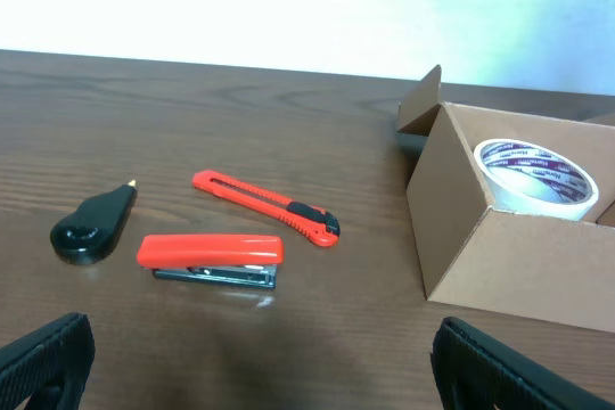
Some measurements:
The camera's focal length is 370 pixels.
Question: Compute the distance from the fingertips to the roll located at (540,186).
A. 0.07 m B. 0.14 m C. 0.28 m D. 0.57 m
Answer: C. 0.28 m

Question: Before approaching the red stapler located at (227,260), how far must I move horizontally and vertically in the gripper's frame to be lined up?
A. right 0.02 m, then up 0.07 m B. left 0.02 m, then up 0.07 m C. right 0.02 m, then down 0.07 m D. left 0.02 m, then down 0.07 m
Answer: D. left 0.02 m, then down 0.07 m

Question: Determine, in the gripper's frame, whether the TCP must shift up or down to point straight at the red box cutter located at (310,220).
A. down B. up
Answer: A. down

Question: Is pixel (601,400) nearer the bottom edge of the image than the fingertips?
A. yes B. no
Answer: A. yes

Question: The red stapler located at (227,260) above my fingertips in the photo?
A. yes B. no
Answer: A. yes

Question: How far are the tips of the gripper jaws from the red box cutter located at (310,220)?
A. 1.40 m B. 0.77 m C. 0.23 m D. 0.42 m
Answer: C. 0.23 m

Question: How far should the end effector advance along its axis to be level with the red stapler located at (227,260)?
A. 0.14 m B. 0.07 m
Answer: A. 0.14 m

